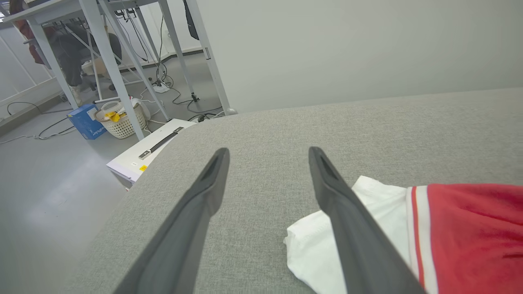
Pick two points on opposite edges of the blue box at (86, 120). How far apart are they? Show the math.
True size ≈ 19.7 cm
Endpoints: (79, 107), (97, 137)
Size in the image = √((97 - 79)² + (137 - 107)²) = 35 px
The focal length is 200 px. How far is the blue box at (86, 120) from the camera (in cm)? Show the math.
Distance = focal length × true size / size in the image = 200 × 19.7 / 35 = 112.6 cm
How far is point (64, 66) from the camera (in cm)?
156.1
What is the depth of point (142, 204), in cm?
26.3
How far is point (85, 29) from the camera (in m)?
1.592
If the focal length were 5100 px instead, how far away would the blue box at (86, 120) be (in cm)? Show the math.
Distance = focal length × true size / size in the image = 5100 × 19.7 / 35 = 2870.6 cm
